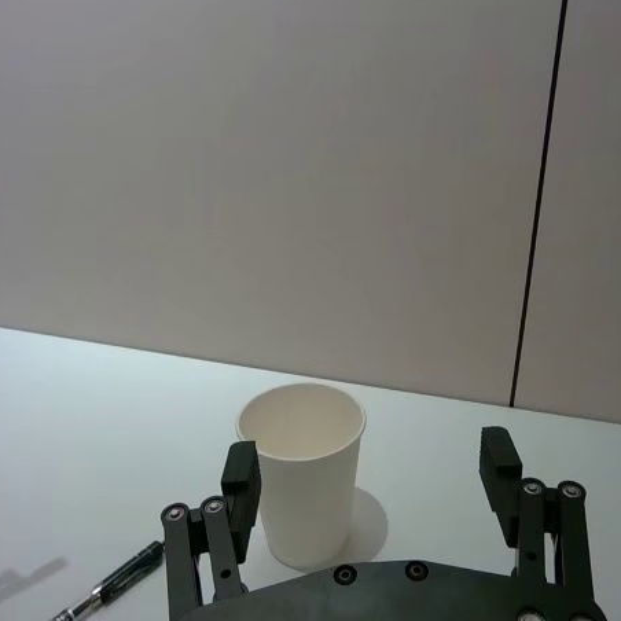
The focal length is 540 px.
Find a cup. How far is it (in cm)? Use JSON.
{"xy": [304, 473], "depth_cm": 34.0}
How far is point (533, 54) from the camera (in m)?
0.439
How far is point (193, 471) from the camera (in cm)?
49.1
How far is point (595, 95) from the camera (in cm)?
43.8
